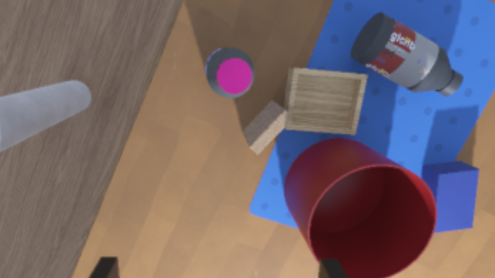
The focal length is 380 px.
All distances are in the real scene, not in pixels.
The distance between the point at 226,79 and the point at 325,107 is 21 cm.
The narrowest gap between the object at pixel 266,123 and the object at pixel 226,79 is 5 cm.
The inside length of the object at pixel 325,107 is 8 cm.
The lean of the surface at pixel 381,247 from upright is 0°.
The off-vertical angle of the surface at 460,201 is 90°.
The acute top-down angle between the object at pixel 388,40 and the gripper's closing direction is 26°.
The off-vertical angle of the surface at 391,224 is 0°.
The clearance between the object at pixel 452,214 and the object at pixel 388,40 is 10 cm.
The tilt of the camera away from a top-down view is 15°.
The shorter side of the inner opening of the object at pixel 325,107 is 6 cm.
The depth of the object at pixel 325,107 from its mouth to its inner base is 2 cm.
